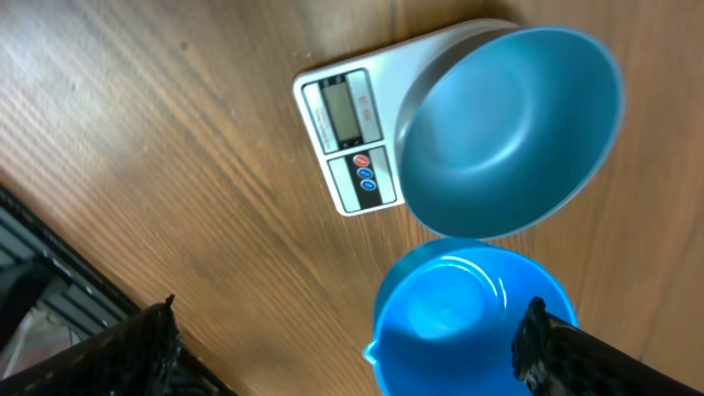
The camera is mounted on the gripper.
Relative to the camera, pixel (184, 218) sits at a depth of 35.5 centimeters.
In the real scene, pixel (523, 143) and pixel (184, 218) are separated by 33.2 centimeters, point to point.
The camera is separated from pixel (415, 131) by 30.5 centimeters.
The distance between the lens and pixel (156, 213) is 34.7 centimeters.
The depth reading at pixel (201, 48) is 27.2 centimeters.
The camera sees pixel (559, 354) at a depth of 8.0 centimeters.
